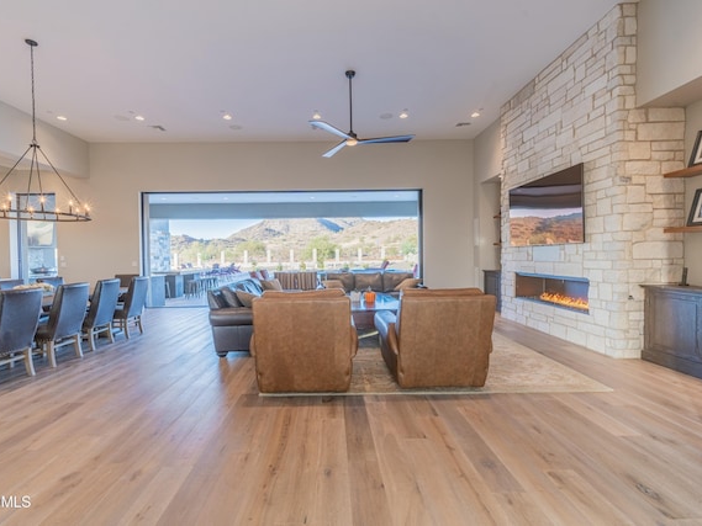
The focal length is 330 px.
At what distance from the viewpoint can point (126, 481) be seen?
6.18ft

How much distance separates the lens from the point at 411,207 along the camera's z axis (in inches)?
507

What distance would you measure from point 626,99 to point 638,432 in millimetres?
3755

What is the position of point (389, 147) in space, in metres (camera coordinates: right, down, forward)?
(0.90, -2.80, 8.10)

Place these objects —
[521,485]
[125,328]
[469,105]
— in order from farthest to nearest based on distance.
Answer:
[469,105] → [125,328] → [521,485]

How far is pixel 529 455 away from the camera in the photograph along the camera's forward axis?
2.18 metres

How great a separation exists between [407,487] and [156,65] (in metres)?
5.83

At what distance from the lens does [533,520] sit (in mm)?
1643

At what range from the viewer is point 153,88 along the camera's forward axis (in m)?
5.24

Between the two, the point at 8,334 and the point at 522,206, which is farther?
the point at 522,206

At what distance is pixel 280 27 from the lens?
12.9 ft

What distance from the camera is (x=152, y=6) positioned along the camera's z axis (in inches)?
139

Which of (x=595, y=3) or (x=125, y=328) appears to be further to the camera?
(x=125, y=328)

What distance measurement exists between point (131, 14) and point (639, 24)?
19.1 ft

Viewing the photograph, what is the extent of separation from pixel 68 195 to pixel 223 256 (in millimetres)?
8057

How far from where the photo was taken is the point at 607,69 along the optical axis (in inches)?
166

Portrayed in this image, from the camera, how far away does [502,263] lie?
6767mm

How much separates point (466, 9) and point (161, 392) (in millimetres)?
5232

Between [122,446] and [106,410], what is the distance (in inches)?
30.2

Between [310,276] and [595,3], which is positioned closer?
[595,3]

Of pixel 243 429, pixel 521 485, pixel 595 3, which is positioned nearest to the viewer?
pixel 521 485

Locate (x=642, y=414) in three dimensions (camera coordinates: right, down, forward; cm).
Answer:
(230, 121, 275)

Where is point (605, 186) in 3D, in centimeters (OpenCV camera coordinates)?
(317, -96, 432)
